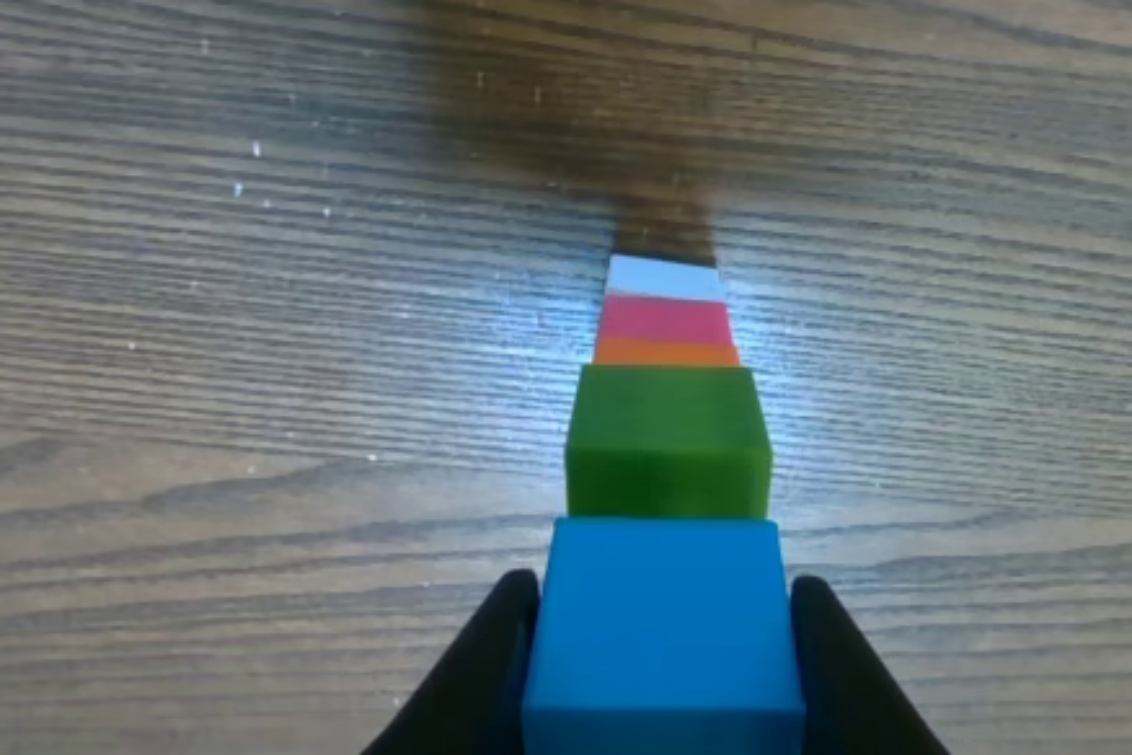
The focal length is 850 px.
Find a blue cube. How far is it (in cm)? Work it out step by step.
Position in the image: (665, 704)
Edge pixels: (531, 668), (797, 668)
Apparent size = 797 − 531 = 266 px
Real size ≈ 2.6 cm
Depth = focal length × real size / apparent size = 850 × 2.6 / 266 = 8.3 cm
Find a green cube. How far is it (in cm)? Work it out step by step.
Position in the image: (670, 443)
Edge pixels: (569, 440), (768, 444)
Apparent size = √((768 − 569)² + (444 − 440)²) = 199 px
Real size ≈ 2.7 cm
Depth = focal length × real size / apparent size = 850 × 2.7 / 199 = 11.5 cm
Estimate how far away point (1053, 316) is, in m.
0.207
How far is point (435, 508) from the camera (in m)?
0.227
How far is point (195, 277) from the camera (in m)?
0.203
